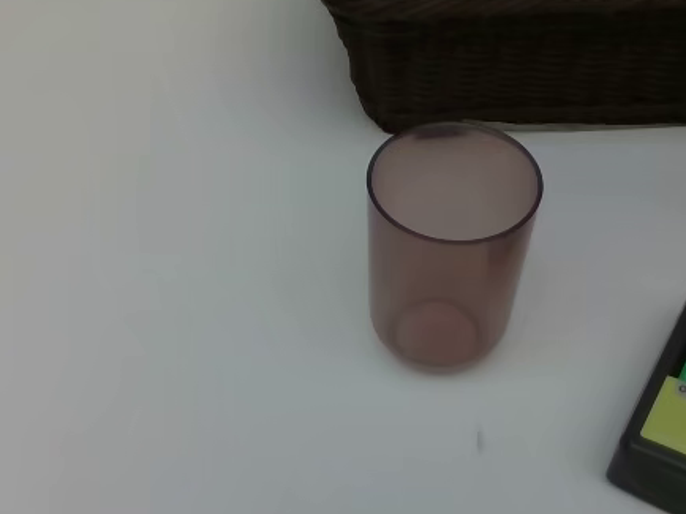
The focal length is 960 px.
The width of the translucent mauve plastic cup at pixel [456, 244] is 6.5 cm.
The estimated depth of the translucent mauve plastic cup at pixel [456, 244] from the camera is 36.5 cm.
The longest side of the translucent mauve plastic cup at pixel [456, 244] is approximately 11.3 cm.
